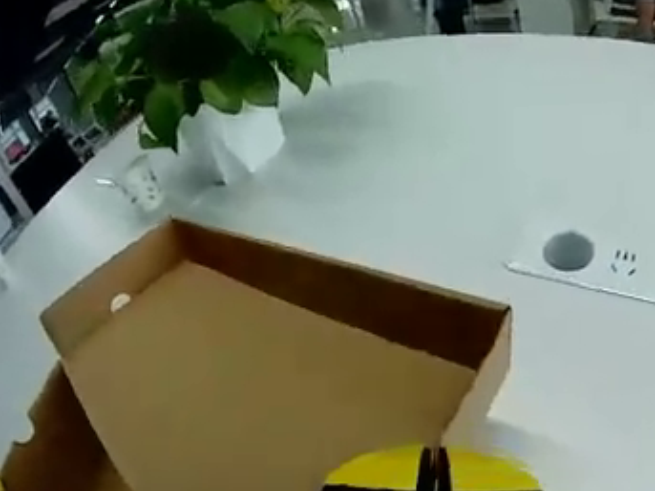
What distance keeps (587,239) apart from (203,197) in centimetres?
50.6

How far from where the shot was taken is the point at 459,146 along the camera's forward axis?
0.43 m

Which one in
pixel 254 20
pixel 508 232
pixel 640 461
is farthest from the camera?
pixel 254 20

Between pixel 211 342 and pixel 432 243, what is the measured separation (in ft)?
0.65

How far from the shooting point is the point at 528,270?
0.27 m

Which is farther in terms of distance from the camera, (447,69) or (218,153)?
(447,69)

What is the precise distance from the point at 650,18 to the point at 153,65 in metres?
2.57

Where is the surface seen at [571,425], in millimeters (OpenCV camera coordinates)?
(133, 104, 181)

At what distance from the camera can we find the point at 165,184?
709 mm

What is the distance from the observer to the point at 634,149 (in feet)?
1.04

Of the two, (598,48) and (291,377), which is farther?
(598,48)

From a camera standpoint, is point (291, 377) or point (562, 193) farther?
point (562, 193)

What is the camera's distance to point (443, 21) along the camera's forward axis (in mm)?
3381

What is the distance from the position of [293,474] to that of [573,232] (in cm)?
27.1

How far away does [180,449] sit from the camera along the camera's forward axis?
18.0 cm

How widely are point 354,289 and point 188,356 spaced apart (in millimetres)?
119

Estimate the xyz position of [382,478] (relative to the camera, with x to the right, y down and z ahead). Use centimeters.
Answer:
(1.1, 5.6, 8.5)

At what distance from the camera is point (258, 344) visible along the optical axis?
0.23 m

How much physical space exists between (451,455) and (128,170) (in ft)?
2.10

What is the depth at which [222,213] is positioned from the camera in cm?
52.1

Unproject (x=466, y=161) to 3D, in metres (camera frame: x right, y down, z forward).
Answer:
(0.145, -0.091, 0.404)

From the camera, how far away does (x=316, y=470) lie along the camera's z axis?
153 mm

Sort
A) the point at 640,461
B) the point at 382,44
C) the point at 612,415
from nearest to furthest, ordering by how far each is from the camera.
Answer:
the point at 640,461 < the point at 612,415 < the point at 382,44
